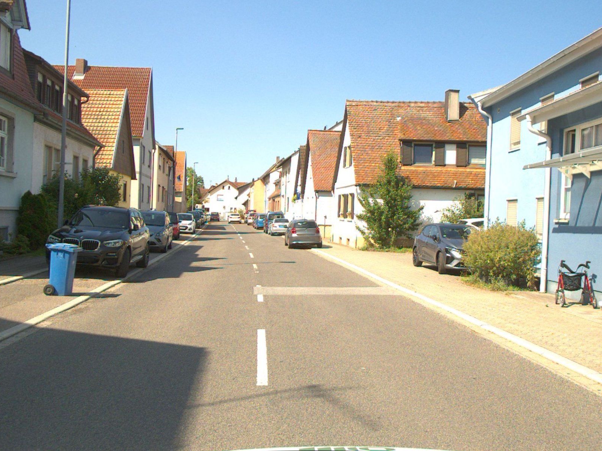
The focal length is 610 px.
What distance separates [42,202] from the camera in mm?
20164

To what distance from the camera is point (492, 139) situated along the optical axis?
71.7ft

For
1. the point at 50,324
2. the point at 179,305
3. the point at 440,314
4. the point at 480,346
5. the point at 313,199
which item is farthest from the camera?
the point at 313,199

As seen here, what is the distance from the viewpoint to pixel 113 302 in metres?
11.3

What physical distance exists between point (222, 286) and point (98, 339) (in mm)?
6457

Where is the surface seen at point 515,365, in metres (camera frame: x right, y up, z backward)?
(2.37, -1.48, -6.66)

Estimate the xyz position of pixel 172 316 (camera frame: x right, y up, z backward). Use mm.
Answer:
(-2040, -1384, -9743)

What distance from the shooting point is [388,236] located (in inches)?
1180

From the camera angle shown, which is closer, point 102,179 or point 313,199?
point 102,179

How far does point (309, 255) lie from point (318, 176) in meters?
19.9

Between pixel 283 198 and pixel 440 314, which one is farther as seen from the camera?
pixel 283 198

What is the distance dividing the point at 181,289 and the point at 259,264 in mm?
7379

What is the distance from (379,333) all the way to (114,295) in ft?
19.9

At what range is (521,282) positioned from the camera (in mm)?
14392

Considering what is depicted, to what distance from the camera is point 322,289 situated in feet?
46.1

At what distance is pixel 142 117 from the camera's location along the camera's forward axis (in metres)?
45.1

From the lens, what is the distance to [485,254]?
14.3 meters

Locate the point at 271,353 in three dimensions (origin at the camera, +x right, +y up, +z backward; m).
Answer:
(-0.35, -1.45, -7.22)

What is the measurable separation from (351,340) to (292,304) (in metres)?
3.38

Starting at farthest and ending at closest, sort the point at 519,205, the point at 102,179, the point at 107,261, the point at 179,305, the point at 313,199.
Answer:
the point at 313,199 > the point at 102,179 > the point at 519,205 > the point at 107,261 > the point at 179,305

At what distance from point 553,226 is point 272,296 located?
642cm

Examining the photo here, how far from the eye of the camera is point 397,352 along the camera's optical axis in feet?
24.2
